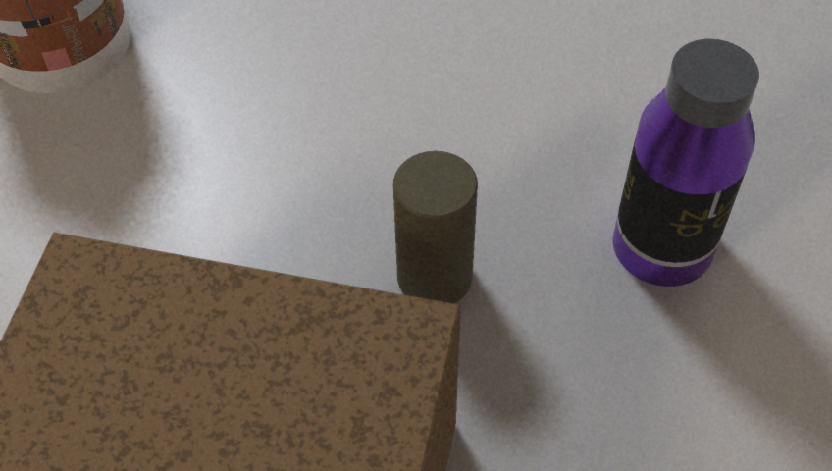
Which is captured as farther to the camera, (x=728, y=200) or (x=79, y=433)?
(x=728, y=200)

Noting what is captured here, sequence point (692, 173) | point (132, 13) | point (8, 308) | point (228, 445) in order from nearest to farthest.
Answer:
point (228, 445) → point (692, 173) → point (8, 308) → point (132, 13)

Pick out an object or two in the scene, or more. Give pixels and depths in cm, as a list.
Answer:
- bottle (687, 164): 40.5 cm

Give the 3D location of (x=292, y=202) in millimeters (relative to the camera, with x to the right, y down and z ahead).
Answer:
(-54, -14, 495)

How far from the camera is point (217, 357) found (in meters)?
0.350

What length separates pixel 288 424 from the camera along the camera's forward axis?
33.7 centimetres

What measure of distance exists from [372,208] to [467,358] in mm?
84

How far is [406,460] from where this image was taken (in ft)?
1.084

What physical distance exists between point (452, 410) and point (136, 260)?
122mm

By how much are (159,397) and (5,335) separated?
0.183 feet

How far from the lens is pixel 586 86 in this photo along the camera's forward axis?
0.531 metres

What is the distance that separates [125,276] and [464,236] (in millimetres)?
129

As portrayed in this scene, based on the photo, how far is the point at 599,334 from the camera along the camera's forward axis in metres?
0.456

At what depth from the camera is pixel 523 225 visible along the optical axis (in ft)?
1.596

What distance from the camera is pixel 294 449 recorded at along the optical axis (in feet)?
1.091

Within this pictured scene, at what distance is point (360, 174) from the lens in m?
0.503

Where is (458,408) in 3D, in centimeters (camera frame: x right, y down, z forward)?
(1.6, 6.7, 43.7)

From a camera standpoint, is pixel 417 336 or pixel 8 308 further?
pixel 8 308
